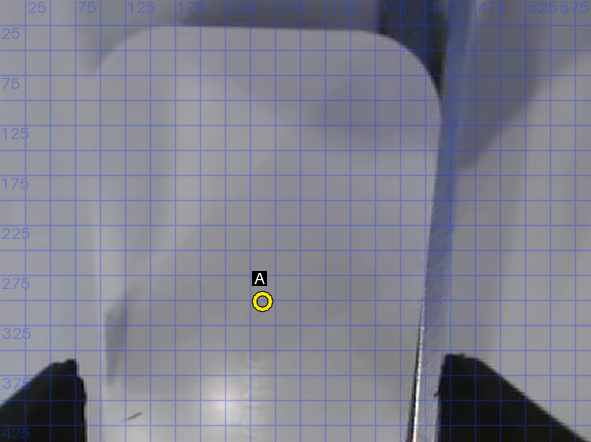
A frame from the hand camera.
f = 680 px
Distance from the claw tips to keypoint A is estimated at 1.9 centimetres.
